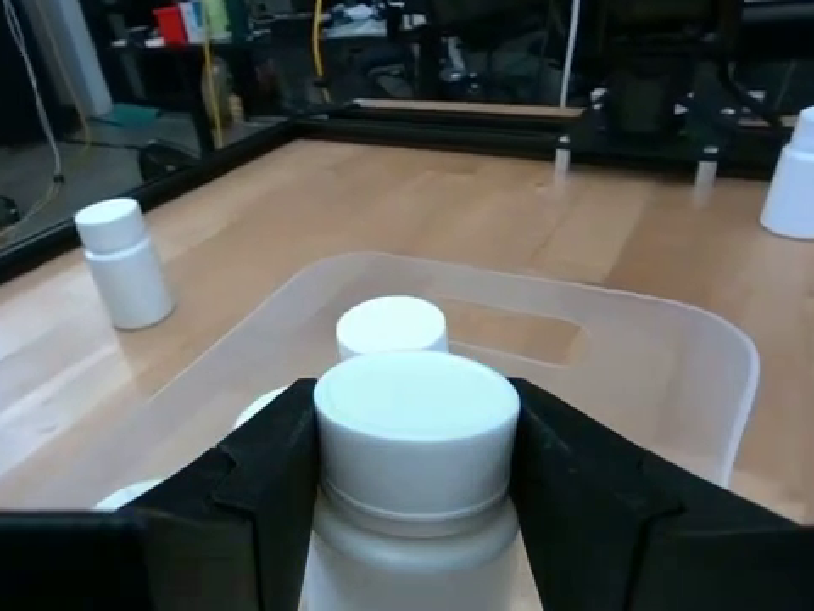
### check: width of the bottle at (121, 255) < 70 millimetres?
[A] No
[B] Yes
[B] Yes

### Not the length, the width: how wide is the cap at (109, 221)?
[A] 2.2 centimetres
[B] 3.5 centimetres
[B] 3.5 centimetres

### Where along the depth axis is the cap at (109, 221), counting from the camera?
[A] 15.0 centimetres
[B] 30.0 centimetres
[B] 30.0 centimetres

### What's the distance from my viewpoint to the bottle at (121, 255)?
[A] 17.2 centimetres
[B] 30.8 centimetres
[B] 30.8 centimetres

